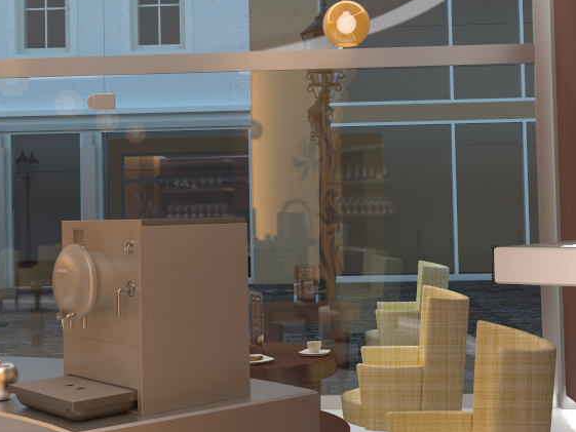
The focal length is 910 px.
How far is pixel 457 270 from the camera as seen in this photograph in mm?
6688

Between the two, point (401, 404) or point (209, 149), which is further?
point (209, 149)

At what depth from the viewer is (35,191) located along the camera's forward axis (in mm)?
6778

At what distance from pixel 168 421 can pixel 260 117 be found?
526cm

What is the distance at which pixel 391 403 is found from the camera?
14.9 feet

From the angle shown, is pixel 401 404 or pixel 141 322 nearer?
pixel 141 322

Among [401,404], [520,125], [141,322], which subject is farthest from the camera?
[520,125]

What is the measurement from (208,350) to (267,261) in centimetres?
504

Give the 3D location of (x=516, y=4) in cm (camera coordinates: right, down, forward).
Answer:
(168, -155, 666)

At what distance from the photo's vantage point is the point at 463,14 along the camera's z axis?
263 inches

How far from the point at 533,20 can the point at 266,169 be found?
7.36 feet

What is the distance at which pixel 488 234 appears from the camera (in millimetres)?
6677

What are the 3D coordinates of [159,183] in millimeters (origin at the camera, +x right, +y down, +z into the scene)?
(-955, -245, 6748)

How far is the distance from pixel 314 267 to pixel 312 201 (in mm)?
483

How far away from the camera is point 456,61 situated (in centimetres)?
667

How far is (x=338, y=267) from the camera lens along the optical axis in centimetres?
671

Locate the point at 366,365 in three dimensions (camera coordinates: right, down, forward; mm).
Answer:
(387, 745, 4576)

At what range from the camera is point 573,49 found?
6.11 metres

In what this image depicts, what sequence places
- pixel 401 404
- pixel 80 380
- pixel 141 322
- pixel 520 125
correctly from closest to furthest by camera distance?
pixel 141 322 < pixel 80 380 < pixel 401 404 < pixel 520 125

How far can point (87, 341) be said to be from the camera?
171 cm

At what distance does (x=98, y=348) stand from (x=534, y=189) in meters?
5.44

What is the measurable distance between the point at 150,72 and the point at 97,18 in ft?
1.89

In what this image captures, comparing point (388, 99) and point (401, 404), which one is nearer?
point (401, 404)
